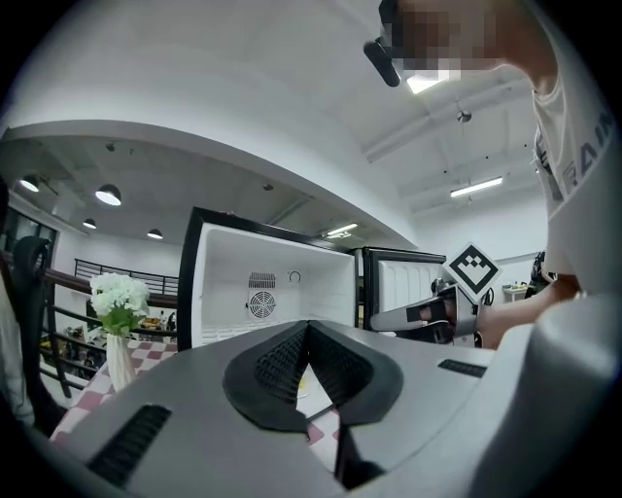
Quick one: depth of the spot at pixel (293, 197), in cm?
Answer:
Looks like 321.4 cm.
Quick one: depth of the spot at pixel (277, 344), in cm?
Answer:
Looks like 7.3 cm.
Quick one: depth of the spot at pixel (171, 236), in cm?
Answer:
Looks like 381.7 cm.
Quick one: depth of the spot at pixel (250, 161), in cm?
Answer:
Looks like 118.3 cm.
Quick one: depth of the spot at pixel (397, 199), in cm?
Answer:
Looks like 325.1 cm.
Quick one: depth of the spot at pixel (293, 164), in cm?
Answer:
Looks like 138.6 cm.
